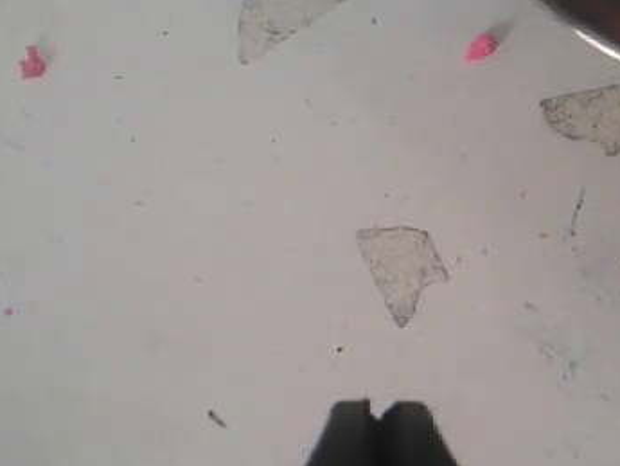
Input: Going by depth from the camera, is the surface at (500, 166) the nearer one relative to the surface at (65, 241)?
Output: Yes
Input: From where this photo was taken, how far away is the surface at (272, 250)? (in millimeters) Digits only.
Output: 278
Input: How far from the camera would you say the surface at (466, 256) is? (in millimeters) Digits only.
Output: 259
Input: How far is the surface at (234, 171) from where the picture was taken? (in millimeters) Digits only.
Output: 287
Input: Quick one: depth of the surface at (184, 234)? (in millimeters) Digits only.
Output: 289
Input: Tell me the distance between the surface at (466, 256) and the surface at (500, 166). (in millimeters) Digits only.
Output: 29
